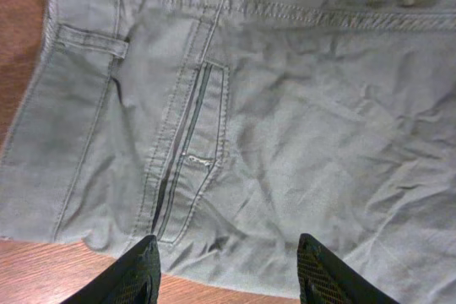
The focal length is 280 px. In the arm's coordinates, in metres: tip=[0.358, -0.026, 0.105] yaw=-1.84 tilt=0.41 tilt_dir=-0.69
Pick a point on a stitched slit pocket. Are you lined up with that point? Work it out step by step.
Stitched slit pocket: pixel (189, 152)
Where the gripper would land: (204, 188)
Gap right in the image ~ -0.010 m
Gap up in the image ~ 0.025 m
Image right, in the arm's axes = (cos(yaw), sin(yaw)) = (cos(-1.84), sin(-1.84)) = (-0.266, -0.964)
Image up, in the arm's axes = (-sin(yaw), cos(yaw)) = (0.964, -0.266)
Move = gap right * image right + gap up * image up = -0.010 * (-0.266, -0.964) + 0.025 * (0.964, -0.266) = (0.027, 0.003) m
Goal = tip + move = (0.358, -0.026) + (0.027, 0.003) = (0.385, -0.023) m
Distance to move = sqrt(0.027**2 + 0.003**2) = 0.027 m
Lined up (within 0.02 m)? 0.027 >= 0.02, so no
